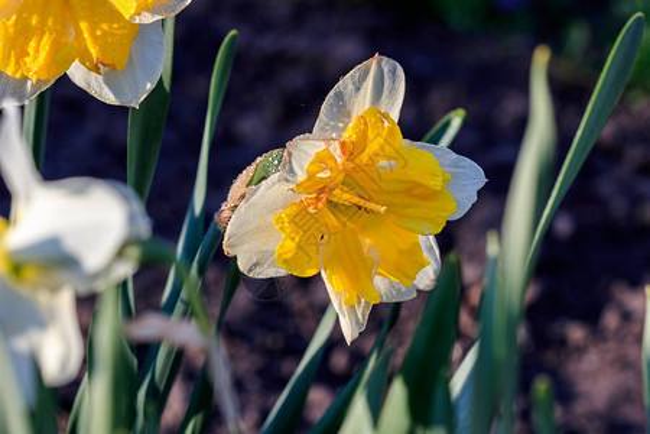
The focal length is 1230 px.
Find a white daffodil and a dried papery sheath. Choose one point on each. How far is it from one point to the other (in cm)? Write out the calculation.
White daffodil: pixel (357, 200), depth: about 37.4 cm
Dried papery sheath: pixel (247, 184), depth: about 38.5 cm
Gap across the image: about 3.5 cm
Depth gap = 38.5 - 37.4 = 1.1 cm
Total distance = sqrt(gap across the image^2 + depth gap^2) = sqrt(3.5^2 + 1.1^2) = 3.7 cm
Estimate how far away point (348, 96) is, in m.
0.389
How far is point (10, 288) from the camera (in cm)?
27.5
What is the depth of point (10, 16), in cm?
37.2
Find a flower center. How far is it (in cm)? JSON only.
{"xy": [364, 210], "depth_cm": 38.4}
